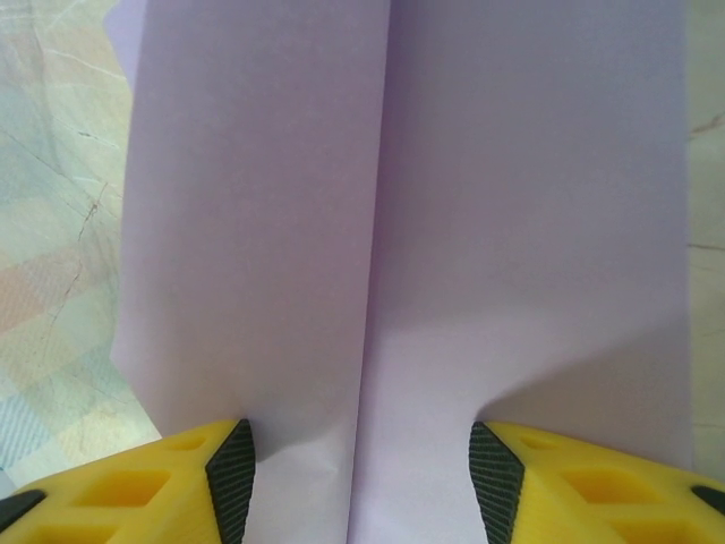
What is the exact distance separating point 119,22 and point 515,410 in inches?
4.45

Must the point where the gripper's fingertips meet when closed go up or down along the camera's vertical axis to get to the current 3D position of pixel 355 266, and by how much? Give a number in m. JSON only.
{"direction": "up", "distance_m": 0.036}

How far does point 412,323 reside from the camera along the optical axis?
8.6cm

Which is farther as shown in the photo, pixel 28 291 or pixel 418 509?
pixel 28 291

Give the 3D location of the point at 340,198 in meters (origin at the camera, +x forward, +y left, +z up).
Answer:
(0.080, 0.003, 0.013)

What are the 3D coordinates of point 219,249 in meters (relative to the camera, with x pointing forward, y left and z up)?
(0.085, 0.026, 0.005)

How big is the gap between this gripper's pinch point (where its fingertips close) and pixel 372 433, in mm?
10

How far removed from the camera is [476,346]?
8.1 cm

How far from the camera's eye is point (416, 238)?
0.257 feet

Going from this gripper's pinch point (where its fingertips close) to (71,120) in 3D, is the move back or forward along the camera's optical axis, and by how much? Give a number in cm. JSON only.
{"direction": "forward", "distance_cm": 2.8}

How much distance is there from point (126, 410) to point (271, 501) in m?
0.133

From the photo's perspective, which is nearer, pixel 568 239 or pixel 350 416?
pixel 568 239

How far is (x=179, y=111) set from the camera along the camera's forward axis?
7.9cm

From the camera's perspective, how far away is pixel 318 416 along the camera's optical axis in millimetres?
98

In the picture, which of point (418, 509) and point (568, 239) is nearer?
point (568, 239)

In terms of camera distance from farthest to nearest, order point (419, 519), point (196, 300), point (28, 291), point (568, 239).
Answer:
point (28, 291) → point (419, 519) → point (196, 300) → point (568, 239)

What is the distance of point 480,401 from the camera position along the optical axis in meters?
0.085

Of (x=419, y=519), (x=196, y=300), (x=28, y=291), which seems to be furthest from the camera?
(x=28, y=291)

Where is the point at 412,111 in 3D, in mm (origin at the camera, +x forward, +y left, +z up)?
(68, -9, 25)

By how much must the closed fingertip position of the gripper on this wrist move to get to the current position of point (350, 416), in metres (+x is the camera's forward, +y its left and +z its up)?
(0.007, 0.003, 0.003)

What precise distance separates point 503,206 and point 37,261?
0.629 ft

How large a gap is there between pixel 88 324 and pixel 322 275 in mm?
144

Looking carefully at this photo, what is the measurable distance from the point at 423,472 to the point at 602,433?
1.67 inches

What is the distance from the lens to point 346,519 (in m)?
0.116

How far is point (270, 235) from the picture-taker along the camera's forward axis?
83 mm

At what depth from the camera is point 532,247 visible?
0.221ft
